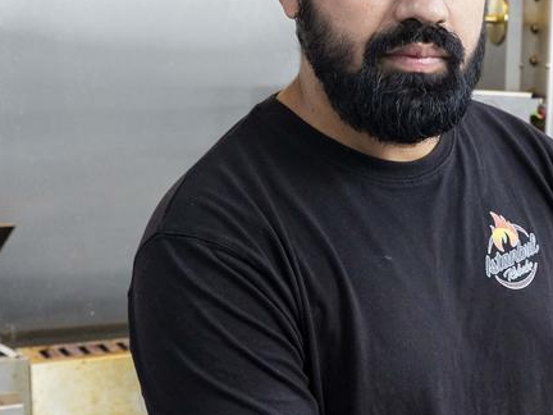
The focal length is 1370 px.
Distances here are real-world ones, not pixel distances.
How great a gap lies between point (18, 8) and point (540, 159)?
1311 mm

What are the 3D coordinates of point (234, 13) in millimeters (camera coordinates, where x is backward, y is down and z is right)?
(-2779, -388, -81)

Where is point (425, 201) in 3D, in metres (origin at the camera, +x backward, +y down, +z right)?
(-1.44, -0.01, 0.16)

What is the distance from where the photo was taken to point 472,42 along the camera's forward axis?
54.7 inches

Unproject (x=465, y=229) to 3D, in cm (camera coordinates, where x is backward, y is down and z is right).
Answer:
(-144, 2, 20)

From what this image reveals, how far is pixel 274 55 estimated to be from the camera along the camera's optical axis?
2823 millimetres

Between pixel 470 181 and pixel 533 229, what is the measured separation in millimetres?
95

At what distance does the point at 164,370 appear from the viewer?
51.1 inches

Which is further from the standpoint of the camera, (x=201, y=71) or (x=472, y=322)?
(x=201, y=71)

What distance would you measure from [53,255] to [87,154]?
20 centimetres

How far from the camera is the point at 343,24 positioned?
4.43ft

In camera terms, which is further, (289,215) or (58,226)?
(58,226)

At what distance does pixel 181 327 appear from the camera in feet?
4.24

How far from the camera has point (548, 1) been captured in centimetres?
255

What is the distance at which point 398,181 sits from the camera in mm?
1428

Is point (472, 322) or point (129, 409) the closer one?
point (472, 322)

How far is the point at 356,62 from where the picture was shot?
1344mm

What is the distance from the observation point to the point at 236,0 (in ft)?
9.11

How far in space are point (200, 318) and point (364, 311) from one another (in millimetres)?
168

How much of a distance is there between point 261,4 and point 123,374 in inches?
31.9

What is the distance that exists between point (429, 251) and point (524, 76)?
127 centimetres
